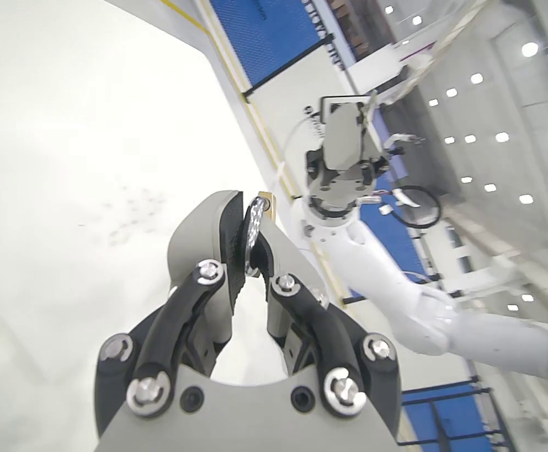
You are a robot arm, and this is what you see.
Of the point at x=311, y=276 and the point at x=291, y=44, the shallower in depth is the point at x=311, y=276.
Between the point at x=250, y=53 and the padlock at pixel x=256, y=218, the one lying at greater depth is the point at x=250, y=53.
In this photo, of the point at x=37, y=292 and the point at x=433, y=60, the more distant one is the point at x=433, y=60.
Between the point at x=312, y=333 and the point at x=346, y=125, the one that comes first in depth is the point at x=312, y=333.
